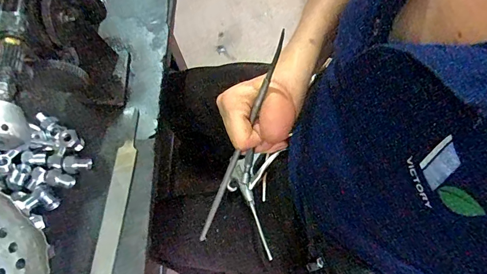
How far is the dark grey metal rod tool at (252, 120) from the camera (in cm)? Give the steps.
Edges: (284, 35), (201, 241)
Actual span across the view ≈ 21.1 cm
Span in the image = sqrt((284 - 201)^2 + (241 - 35)^2) = 222 px
Focal length ≈ 360 px
Distance from the camera = focal length * actual span / span in the image = 360 * 21.1 / 222 = 34.2 cm
